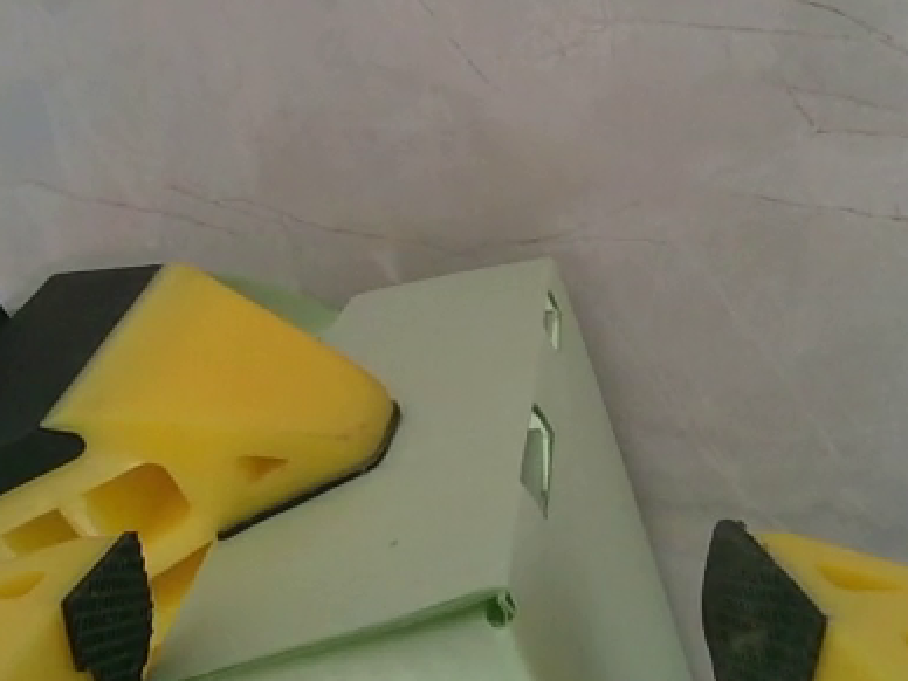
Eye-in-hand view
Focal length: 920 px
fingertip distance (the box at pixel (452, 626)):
0.013 meters
